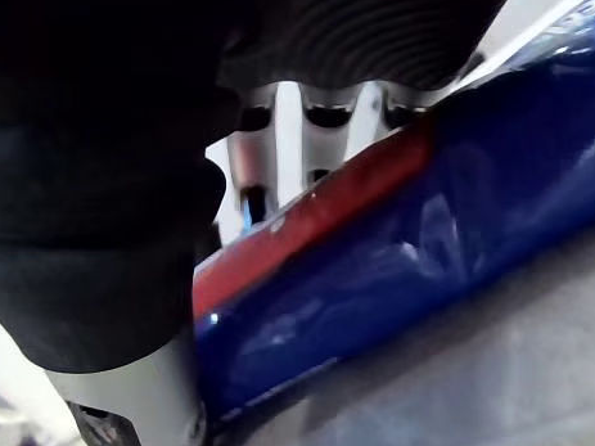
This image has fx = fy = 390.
Say how far the tube at (415, 238) is from the surface at (594, 408). Round it. 4 centimetres
Say how far the surface at (542, 372) is from the surface at (243, 264). Round it. 7 centimetres
Say how far the surface at (300, 16) is from the surface at (370, 279). Round it. 5 centimetres
